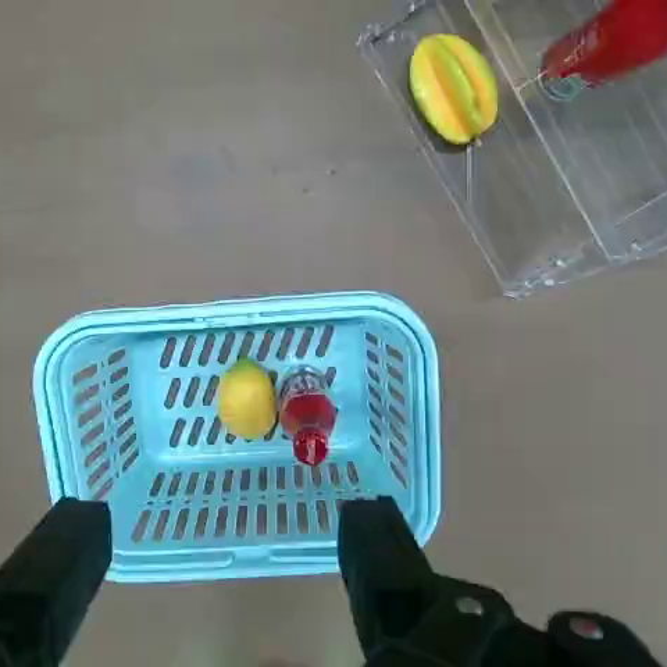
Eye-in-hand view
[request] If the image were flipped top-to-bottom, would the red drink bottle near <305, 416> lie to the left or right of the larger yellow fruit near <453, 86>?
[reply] Left.
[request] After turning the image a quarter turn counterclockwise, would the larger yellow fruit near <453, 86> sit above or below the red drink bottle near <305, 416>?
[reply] Above.
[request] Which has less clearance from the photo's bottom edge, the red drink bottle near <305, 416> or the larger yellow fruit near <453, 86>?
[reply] The red drink bottle.
